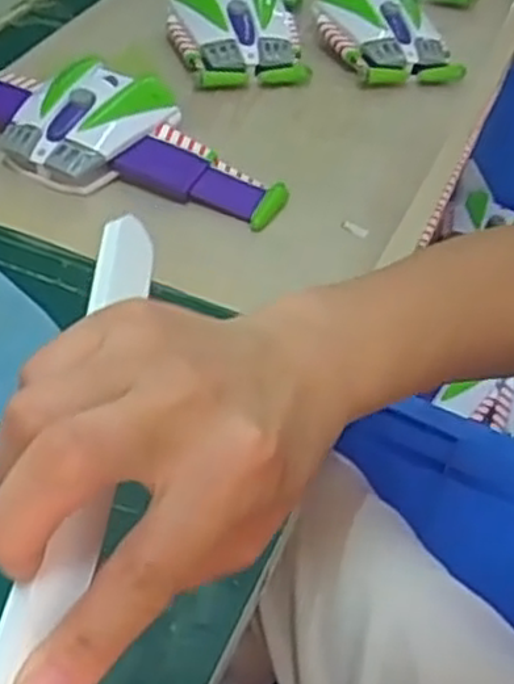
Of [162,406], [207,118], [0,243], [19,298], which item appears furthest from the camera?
[207,118]

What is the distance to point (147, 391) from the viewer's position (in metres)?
0.224

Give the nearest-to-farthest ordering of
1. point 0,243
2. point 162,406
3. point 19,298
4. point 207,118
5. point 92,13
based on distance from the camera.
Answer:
point 162,406 < point 19,298 < point 0,243 < point 207,118 < point 92,13

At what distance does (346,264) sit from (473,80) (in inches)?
9.54

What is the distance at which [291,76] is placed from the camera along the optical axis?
697 mm

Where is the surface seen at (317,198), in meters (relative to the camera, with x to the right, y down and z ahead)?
(0.040, -0.095, 0.592)

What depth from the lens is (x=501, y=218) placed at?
0.940 meters

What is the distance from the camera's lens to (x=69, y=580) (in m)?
0.224

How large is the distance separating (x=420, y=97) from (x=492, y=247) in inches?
14.60

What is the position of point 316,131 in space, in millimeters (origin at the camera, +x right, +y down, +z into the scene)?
(43, -155, 652)

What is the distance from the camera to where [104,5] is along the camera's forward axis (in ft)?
2.649

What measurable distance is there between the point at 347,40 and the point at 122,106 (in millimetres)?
216

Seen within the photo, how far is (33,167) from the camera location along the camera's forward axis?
58.2cm

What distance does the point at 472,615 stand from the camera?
541mm

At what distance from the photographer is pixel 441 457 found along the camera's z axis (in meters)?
0.577

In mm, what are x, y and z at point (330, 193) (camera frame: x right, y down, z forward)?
(49, -100, 597)

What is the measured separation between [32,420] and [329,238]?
39.2 centimetres

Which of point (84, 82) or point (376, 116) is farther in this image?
point (376, 116)

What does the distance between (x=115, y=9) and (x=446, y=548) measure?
0.549 meters

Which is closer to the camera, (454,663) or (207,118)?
(454,663)

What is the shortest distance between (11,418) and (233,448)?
2.12 inches

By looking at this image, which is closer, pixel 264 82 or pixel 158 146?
pixel 158 146

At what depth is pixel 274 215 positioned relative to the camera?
1.892ft
